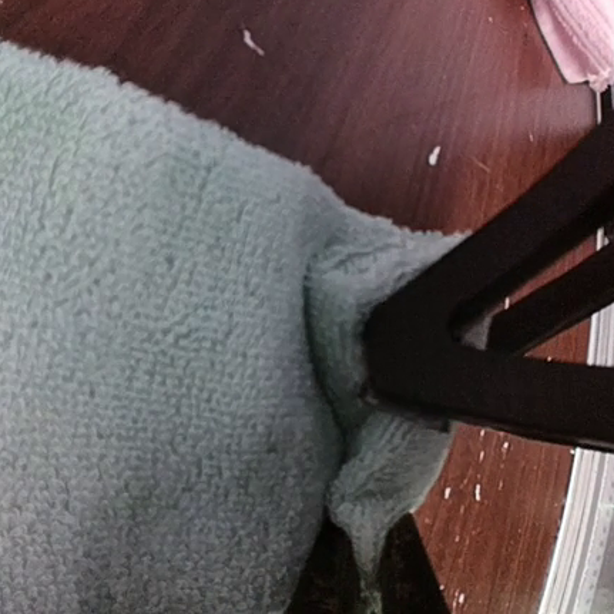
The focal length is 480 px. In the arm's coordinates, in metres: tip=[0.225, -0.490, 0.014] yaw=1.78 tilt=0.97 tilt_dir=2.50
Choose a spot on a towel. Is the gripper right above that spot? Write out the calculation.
Towel: at (137, 294)
Going straight down, the gripper lands at: (367, 534)
Error right in the image ≈ -0.053 m
Error up in the image ≈ 0.046 m
Image right, in the arm's axes = (cos(yaw), sin(yaw)) = (cos(1.78), sin(1.78)) = (-0.208, 0.978)
Image up, in the arm's axes = (-sin(yaw), cos(yaw)) = (-0.978, -0.208)
Move = error right * image right + error up * image up = -0.053 * (-0.208, 0.978) + 0.046 * (-0.978, -0.208) = (-0.034, -0.061) m
New position = tip + move = (0.225, -0.490) + (-0.034, -0.061) = (0.191, -0.551) m
Length of the move = sqrt((-0.034)^2 + (-0.061)^2) = 0.070 m
Lined up (within 0.02 m)? 0.070 >= 0.02, so no
